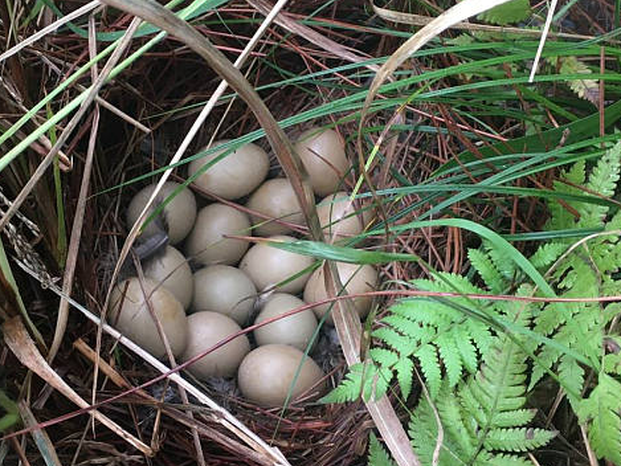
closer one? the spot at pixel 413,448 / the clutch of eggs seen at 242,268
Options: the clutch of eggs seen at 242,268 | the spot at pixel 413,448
the spot at pixel 413,448
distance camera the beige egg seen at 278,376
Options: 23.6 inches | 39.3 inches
23.6 inches
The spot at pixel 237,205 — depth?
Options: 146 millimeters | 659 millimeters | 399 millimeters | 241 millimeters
659 millimeters
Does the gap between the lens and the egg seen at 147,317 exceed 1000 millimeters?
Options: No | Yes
No
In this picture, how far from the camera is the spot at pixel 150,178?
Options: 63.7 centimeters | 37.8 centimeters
63.7 centimeters
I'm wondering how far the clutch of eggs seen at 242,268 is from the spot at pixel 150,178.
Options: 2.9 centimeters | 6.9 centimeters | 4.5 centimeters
6.9 centimeters
